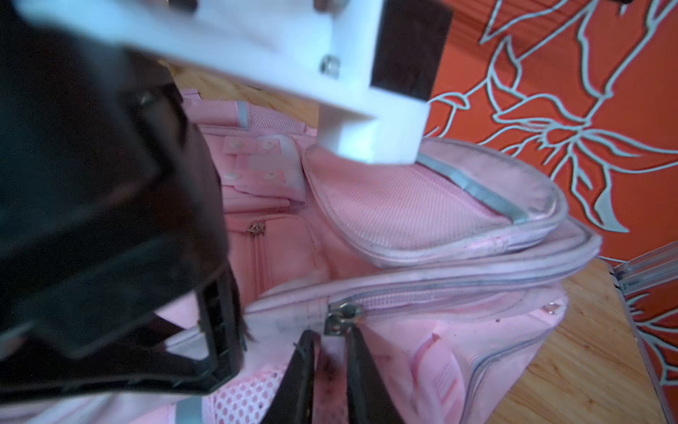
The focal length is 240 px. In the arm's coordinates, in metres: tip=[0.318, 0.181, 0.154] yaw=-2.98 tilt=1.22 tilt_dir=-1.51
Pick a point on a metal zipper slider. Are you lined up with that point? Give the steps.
Metal zipper slider: at (341, 317)
Going straight down, the gripper lands at: (328, 340)
Offset right in the image ≈ 0.003 m
Offset up in the image ≈ 0.006 m
Image right, in the arm's axes = (cos(yaw), sin(yaw)) = (cos(-2.98), sin(-2.98)) = (-0.987, -0.161)
Image up, in the arm's axes = (-sin(yaw), cos(yaw)) = (0.161, -0.987)
Move = offset right * image right + offset up * image up = 0.003 * (-0.987, -0.161) + 0.006 * (0.161, -0.987) = (-0.002, -0.006) m
Goal = tip + move = (0.318, 0.181) + (-0.002, -0.006) = (0.316, 0.175) m
Distance to move = sqrt((-0.002)^2 + (-0.006)^2) = 0.006 m
Lined up (within 0.02 m)? 0.006 < 0.02, so yes
